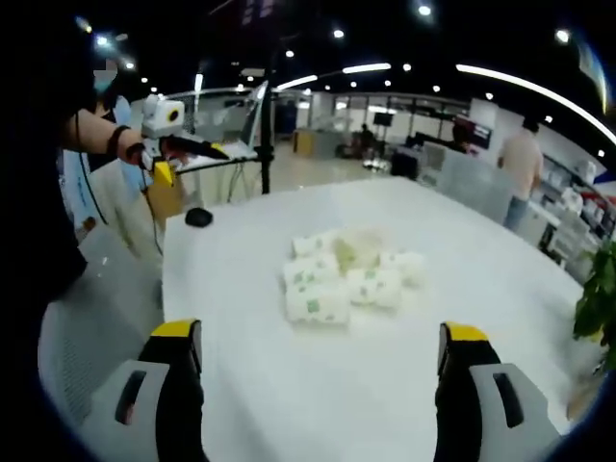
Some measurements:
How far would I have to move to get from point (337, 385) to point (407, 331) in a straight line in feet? 0.5 feet.
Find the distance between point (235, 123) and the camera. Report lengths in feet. 16.0 feet.
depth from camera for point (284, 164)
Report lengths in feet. 14.8 feet.
